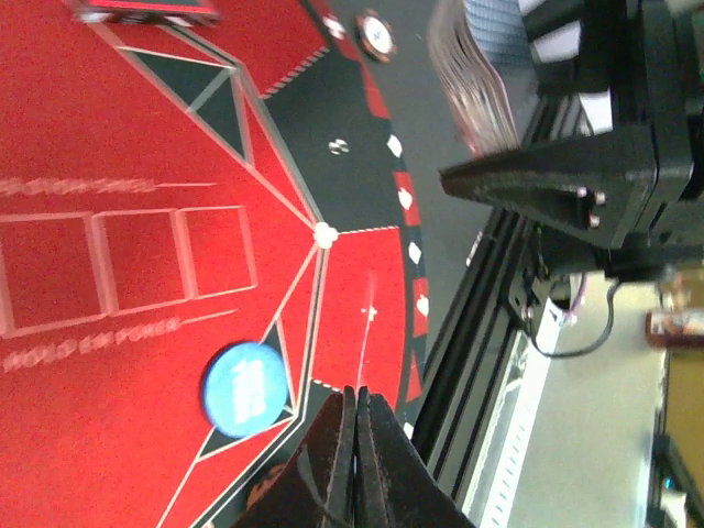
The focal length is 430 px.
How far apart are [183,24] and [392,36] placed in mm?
183

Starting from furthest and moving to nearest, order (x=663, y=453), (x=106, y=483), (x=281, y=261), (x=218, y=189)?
(x=663, y=453)
(x=281, y=261)
(x=218, y=189)
(x=106, y=483)

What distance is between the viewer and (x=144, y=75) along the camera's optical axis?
21.0 centimetres

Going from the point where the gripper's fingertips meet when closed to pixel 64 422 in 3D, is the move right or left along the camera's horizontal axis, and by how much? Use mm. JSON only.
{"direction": "left", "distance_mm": 118}

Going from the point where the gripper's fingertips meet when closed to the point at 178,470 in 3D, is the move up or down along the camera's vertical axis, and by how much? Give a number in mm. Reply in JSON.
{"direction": "down", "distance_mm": 62}

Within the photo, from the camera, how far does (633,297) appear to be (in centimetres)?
70.5

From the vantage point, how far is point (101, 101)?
7.70 inches

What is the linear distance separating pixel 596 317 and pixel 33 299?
616 mm

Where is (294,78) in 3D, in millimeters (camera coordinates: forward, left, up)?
(274, 38, 120)

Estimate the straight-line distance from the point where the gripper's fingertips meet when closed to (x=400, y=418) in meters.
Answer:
0.225

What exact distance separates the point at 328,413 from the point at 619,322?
69.7 centimetres

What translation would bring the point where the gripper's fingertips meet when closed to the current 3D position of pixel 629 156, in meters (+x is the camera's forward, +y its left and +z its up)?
(0.041, -0.088, 0.068)

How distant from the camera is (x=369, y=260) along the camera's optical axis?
30.1cm

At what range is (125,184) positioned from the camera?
19.8 centimetres

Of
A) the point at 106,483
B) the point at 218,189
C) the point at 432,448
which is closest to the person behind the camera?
the point at 106,483

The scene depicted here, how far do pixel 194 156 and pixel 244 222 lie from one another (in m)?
0.043

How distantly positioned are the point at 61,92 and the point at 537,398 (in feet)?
1.507

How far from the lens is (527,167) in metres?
0.158

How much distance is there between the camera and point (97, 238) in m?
0.188

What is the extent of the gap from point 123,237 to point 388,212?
0.600ft

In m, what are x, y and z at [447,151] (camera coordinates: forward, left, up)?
(0.384, -0.083, 0.103)

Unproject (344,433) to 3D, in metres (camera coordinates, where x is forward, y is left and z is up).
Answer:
(0.071, 0.001, -0.028)

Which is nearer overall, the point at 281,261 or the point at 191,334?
the point at 191,334

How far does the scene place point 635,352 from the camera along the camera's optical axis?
0.682m

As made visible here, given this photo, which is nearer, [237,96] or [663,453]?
[237,96]

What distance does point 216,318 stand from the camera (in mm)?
221

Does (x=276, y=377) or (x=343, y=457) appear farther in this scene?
(x=276, y=377)
